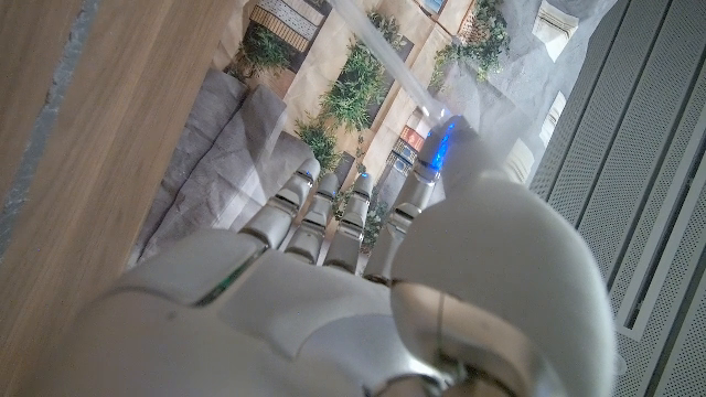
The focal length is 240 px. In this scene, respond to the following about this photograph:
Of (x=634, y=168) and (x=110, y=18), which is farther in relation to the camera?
(x=634, y=168)

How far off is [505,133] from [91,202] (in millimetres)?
830

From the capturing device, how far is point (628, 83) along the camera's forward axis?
1243mm

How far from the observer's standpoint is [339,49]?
1.749 ft

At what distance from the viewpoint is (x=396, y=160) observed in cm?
59.1

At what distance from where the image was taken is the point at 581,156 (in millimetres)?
1298

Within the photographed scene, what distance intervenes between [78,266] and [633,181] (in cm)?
179.2

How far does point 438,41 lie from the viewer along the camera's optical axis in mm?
576

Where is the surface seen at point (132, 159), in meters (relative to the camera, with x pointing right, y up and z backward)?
(-0.351, 0.069, -0.383)

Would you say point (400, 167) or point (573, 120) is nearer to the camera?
point (400, 167)

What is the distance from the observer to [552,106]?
0.670 meters

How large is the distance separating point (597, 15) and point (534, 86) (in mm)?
294

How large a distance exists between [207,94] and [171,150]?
4.99 inches

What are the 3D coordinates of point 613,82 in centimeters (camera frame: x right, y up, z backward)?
(136.5, 61.5, -130.4)

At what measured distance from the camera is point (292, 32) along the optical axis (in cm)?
50.8

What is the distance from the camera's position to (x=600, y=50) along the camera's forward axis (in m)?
1.431

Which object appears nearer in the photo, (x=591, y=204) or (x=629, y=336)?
(x=629, y=336)

